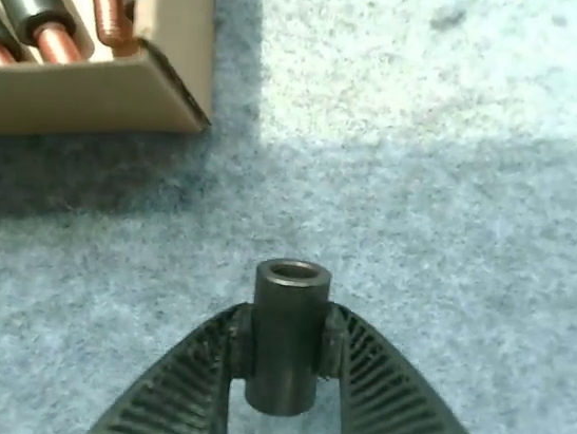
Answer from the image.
At what distance from the camera does the surface at (173, 171) appear, in cm? Leave out the unit.
15.5
Depth estimate for the surface at (357, 5), please. (Unit: cm) Leave out the unit.
15.8
what depth is the surface at (286, 263) at
(Unit: cm) Leave out the unit.
12.5
dist the surface at (370, 31) to the surface at (212, 295), in cm? Leave out the unit.
9.9
